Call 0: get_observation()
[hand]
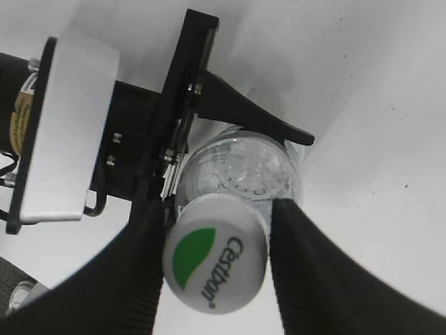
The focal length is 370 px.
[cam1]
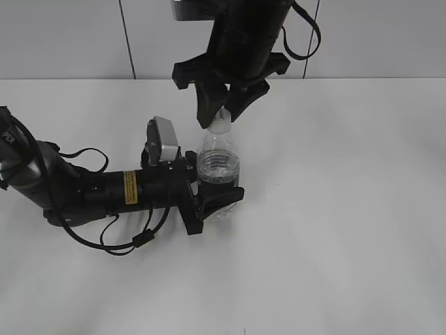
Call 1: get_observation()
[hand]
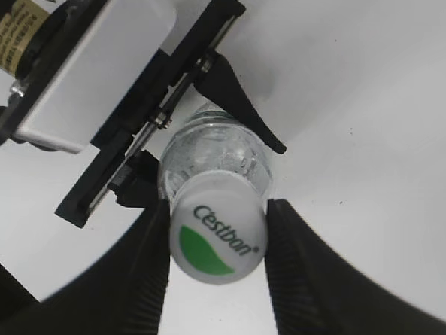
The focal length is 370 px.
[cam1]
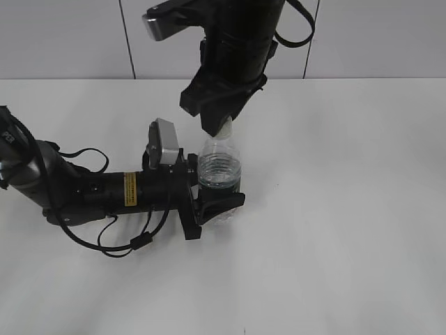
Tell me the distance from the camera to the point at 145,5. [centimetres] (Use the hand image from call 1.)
13 cm
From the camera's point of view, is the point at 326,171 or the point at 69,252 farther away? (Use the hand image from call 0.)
The point at 69,252
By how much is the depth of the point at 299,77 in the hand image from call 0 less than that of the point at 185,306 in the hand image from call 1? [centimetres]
5 cm
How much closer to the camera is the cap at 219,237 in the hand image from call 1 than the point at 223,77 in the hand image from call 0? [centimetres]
17 cm
